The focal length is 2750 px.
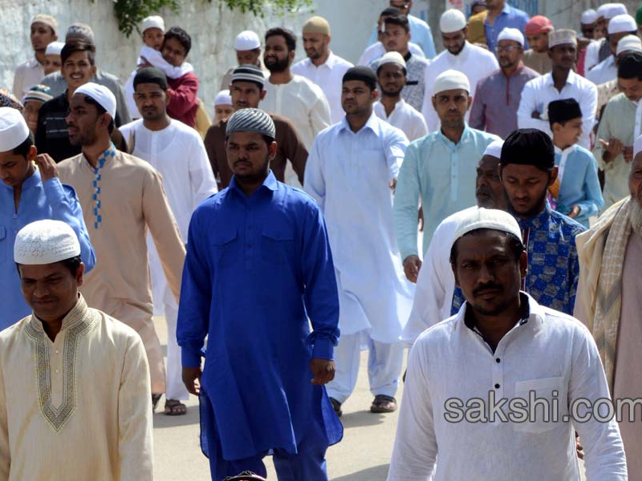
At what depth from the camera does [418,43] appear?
31.5 metres

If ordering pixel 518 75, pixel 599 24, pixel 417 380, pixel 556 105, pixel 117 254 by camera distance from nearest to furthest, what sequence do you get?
pixel 417 380, pixel 117 254, pixel 556 105, pixel 518 75, pixel 599 24

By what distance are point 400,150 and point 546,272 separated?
22.4 ft

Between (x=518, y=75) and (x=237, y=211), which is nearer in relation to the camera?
(x=237, y=211)

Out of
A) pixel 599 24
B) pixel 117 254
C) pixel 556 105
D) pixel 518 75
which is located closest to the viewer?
pixel 117 254

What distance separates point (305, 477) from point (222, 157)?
830 cm

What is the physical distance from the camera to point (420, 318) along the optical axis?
11.7 m

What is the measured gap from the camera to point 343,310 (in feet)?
59.8

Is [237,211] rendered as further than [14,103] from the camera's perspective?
No

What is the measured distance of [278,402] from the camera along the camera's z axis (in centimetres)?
1213

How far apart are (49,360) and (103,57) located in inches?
883

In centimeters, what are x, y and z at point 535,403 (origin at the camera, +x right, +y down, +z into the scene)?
(61, 46, 778)

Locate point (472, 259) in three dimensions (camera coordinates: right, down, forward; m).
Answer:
(0.45, 0.06, 8.13)

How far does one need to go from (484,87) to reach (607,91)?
170 centimetres

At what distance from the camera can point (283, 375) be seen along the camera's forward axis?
12266mm

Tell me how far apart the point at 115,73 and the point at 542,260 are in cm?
2133

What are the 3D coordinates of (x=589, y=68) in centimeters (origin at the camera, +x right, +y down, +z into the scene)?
(332, -213, 3396)

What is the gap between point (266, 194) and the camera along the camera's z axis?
1229 cm

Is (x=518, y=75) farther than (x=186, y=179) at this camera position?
Yes

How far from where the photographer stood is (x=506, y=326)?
26.5 feet

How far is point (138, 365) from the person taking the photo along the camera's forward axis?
9.63 metres

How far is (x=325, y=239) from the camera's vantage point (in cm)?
1234

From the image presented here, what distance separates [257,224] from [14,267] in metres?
1.29
